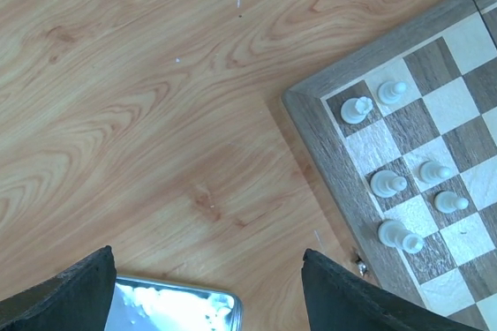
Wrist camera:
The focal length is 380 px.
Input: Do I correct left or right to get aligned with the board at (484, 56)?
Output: right
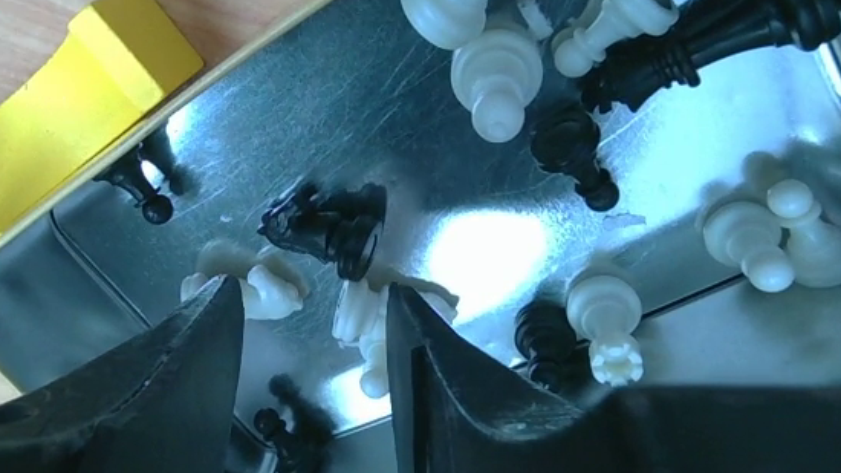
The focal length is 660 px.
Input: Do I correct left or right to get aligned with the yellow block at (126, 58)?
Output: left
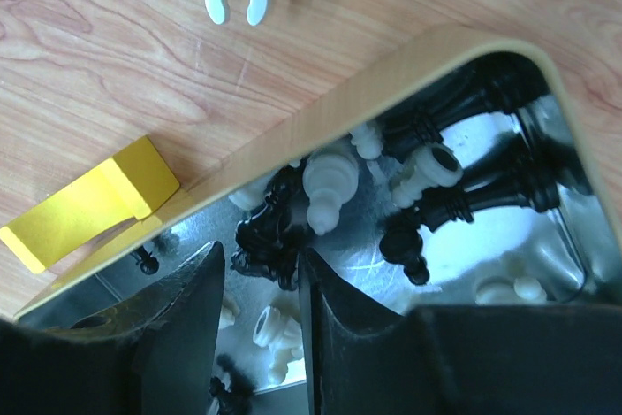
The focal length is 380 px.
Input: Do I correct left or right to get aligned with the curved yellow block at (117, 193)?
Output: left
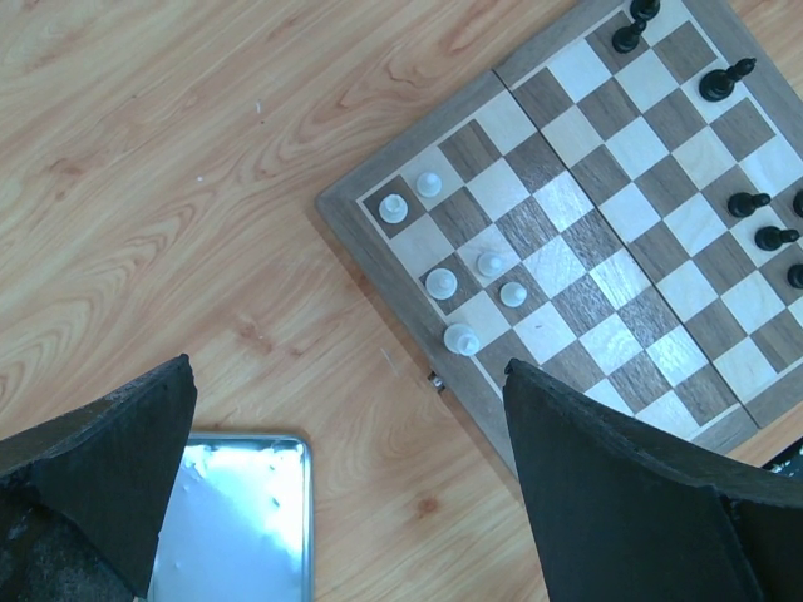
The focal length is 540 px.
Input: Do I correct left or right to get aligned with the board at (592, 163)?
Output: right
